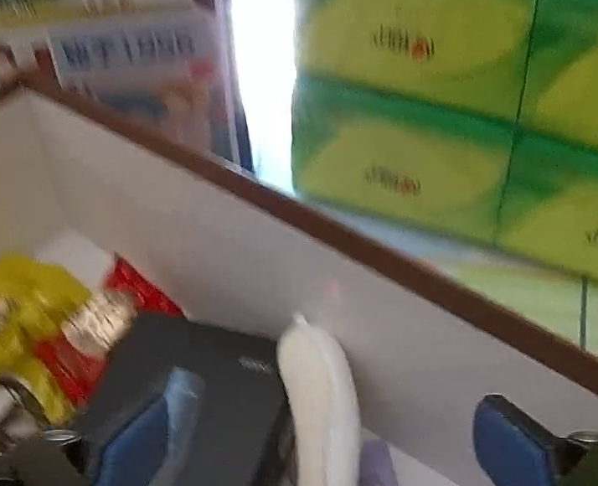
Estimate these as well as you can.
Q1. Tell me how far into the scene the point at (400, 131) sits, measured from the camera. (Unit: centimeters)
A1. 33.4 cm

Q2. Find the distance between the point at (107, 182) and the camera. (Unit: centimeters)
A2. 30.1 cm

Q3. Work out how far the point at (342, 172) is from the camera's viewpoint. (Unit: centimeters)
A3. 36.8 cm

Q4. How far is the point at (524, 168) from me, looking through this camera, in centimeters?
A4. 30.9 cm

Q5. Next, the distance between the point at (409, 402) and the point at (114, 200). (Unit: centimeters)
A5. 17.5 cm

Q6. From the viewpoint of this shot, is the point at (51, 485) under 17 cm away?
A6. yes

